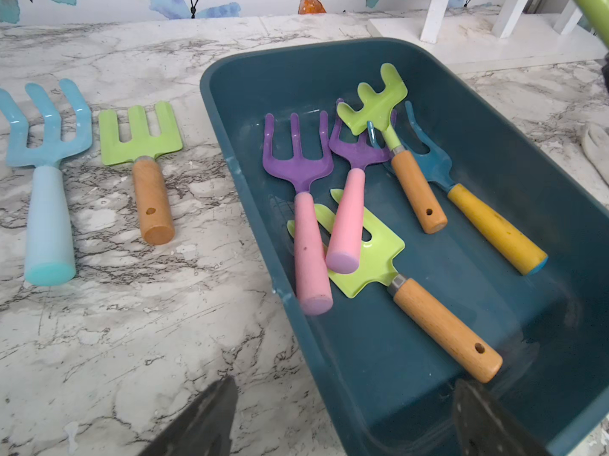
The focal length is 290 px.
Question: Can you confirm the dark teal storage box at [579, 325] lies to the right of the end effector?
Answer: yes

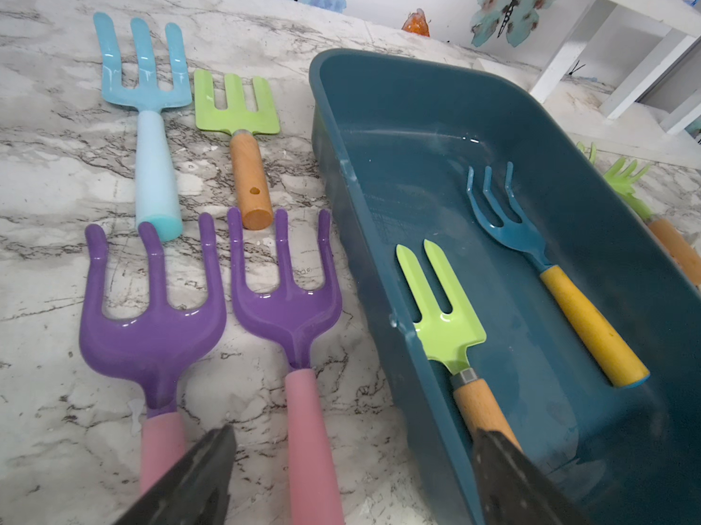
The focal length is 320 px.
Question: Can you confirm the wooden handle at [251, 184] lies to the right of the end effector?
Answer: no

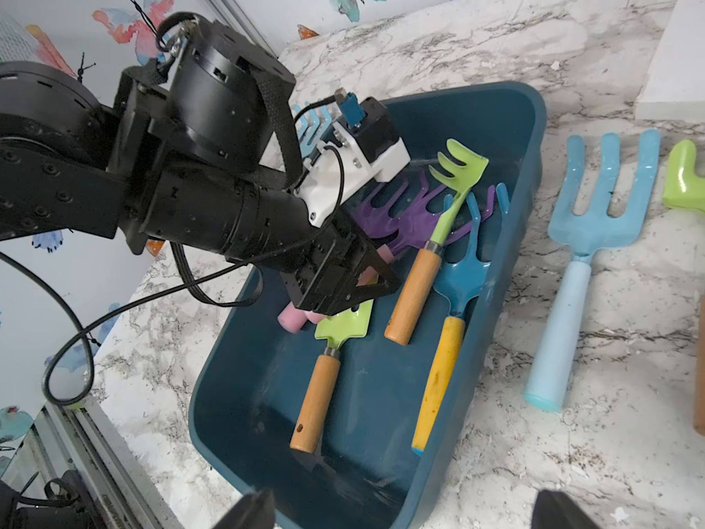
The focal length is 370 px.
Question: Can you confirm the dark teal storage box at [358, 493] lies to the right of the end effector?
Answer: no

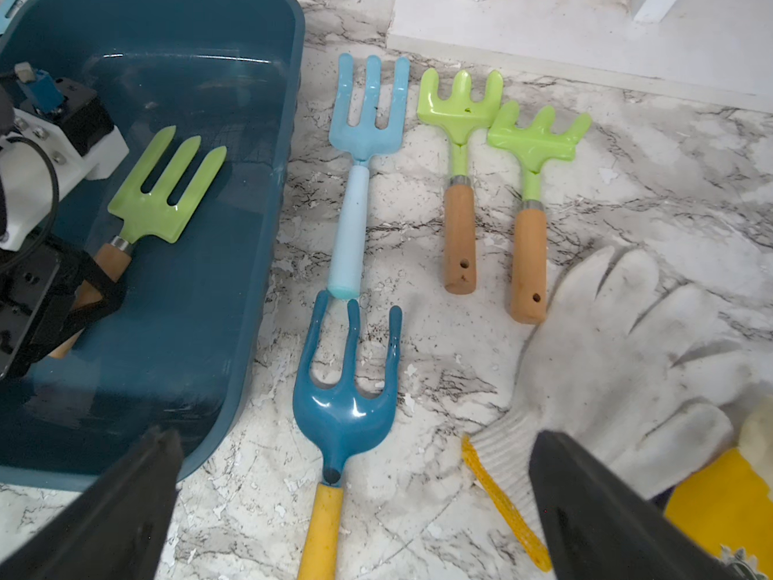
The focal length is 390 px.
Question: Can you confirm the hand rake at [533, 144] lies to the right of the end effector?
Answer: yes

